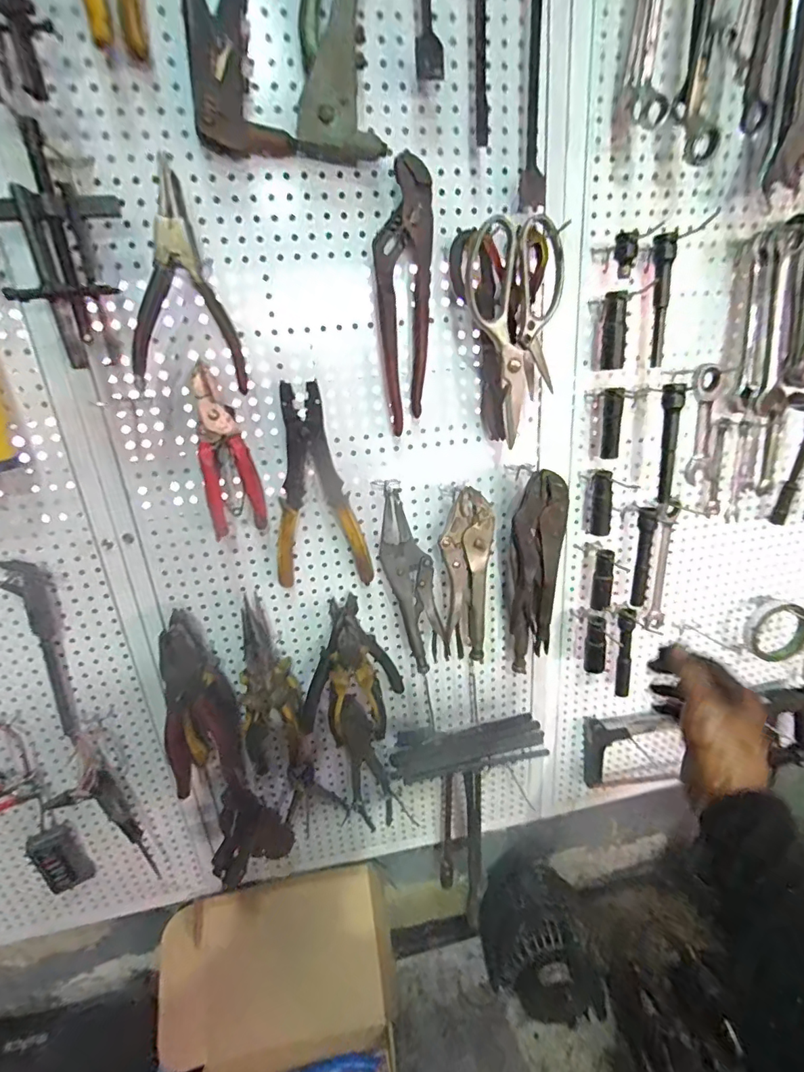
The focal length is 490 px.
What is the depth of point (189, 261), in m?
0.394
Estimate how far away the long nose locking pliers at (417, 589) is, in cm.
53.1
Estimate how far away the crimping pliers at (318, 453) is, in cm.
53.3
